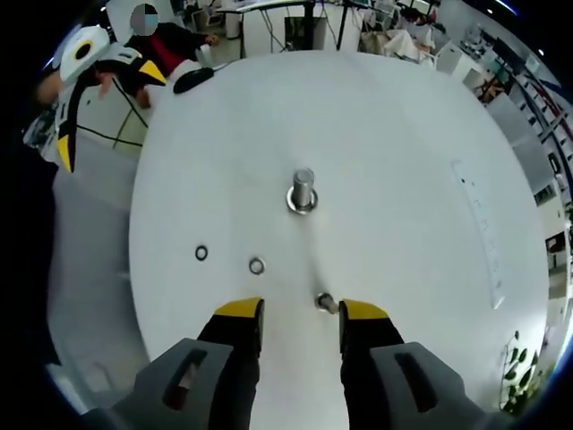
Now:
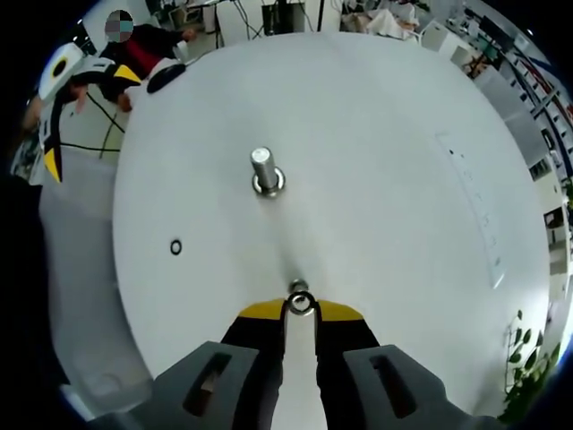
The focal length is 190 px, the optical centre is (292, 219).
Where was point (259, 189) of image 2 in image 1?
[292, 206]
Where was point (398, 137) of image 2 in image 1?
[417, 164]
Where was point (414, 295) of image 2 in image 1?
[424, 311]
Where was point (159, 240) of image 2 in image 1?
[183, 243]
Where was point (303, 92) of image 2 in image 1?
[332, 113]
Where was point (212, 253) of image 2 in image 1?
[240, 263]
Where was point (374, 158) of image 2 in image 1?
[395, 183]
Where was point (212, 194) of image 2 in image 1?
[242, 205]
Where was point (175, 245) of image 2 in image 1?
[201, 250]
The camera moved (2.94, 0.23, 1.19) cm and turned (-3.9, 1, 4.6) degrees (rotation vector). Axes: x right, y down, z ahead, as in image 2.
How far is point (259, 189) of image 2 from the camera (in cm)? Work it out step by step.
Match in image 1: (292, 206)
Lens distortion: small
With the camera's turn undone = (292, 206) rotated by (3.9, -1, -4.6) degrees = (287, 193)
Disparity in x = 287 − 259 = 28 px
Pixels from centre = 287 − 292 = -5 px
Depth = (focal length × move right − pixels from centre × move ahead) ÷ disparity = (190 × 2.94 − (-5) × 1.19) ÷ 28 = (558.6 − (-5.95)) ÷ 28 = 564.55 ÷ 28 = 20.2 cm
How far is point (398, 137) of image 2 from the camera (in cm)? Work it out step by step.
Match in image 1: (417, 164)
Lens distortion: too large to triangulate
Depth by eye ≈ 23.3 cm
